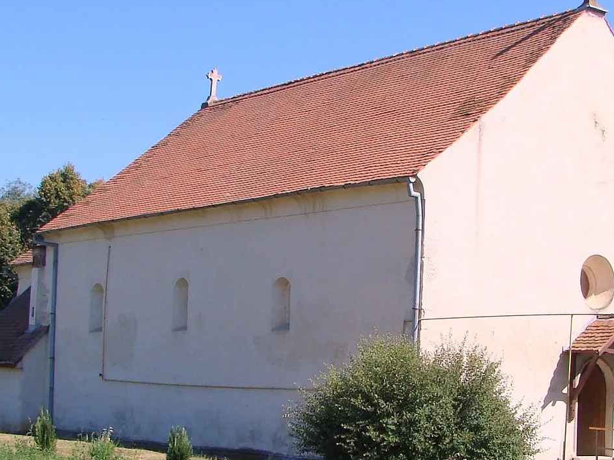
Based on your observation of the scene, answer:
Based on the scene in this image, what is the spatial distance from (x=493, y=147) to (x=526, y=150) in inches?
38.1

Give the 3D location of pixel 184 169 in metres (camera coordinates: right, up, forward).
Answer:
(-3.32, 1.65, 28.21)

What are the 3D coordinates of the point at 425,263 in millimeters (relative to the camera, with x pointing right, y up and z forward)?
(2260, -641, 19179)

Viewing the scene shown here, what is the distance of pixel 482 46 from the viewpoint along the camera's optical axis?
23574 millimetres

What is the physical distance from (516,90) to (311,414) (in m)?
8.60

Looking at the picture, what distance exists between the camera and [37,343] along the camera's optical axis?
1193 inches

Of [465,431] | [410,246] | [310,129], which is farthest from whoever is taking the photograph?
[310,129]

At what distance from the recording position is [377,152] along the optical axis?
843 inches

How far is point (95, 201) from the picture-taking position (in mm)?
30463

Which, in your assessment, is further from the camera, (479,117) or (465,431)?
(479,117)

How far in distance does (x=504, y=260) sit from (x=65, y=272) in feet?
48.9

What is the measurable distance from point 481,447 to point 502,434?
0.39 meters

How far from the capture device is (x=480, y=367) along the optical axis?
15.9 meters

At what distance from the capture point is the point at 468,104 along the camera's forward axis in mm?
21121

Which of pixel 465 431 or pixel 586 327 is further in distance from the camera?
pixel 586 327

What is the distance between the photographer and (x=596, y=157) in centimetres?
2210

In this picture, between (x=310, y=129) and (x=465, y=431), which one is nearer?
(x=465, y=431)

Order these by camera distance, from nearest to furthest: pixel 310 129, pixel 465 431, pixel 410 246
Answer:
pixel 465 431 < pixel 410 246 < pixel 310 129

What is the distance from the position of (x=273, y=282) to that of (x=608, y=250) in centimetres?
749

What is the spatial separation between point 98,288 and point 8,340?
495 centimetres

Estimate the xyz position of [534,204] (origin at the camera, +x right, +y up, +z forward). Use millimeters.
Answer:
(4764, 524, 20970)

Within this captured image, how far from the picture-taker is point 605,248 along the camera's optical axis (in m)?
22.1

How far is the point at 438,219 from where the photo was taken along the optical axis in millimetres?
19470
